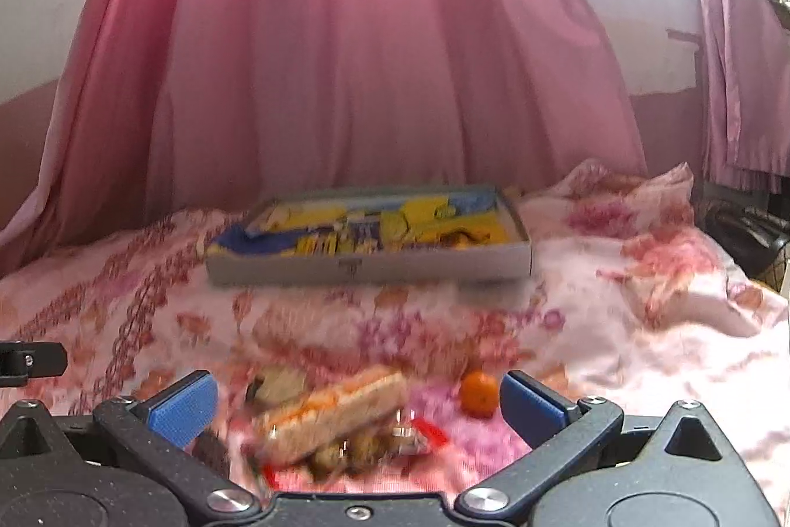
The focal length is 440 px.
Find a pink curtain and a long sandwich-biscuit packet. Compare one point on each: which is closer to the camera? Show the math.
Pink curtain: pixel (354, 71), depth ≈ 70.1 cm
Long sandwich-biscuit packet: pixel (333, 413), depth ≈ 31.3 cm
Depths: 31.3 < 70.1
Closer: long sandwich-biscuit packet
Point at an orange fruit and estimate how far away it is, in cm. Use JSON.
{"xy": [480, 393], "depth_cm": 33.9}
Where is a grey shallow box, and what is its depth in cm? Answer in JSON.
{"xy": [366, 268], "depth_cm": 43.5}
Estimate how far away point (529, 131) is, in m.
0.69
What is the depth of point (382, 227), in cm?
59.1
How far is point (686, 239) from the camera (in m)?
0.46
